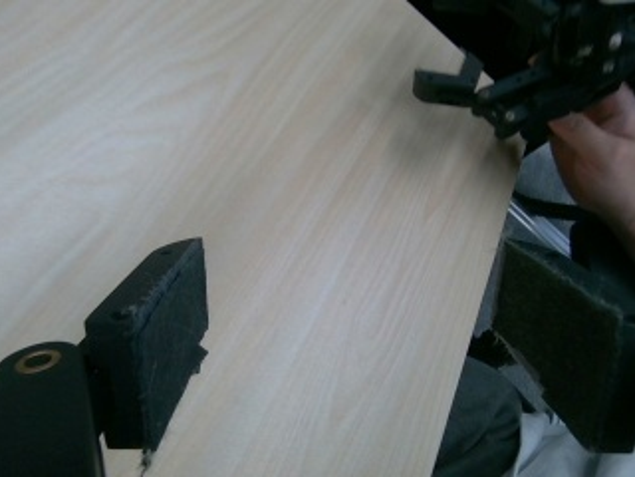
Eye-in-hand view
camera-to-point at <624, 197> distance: 13.2 inches
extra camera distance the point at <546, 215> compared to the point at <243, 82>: 45.6 inches
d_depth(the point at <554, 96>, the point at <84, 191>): 2.3 inches
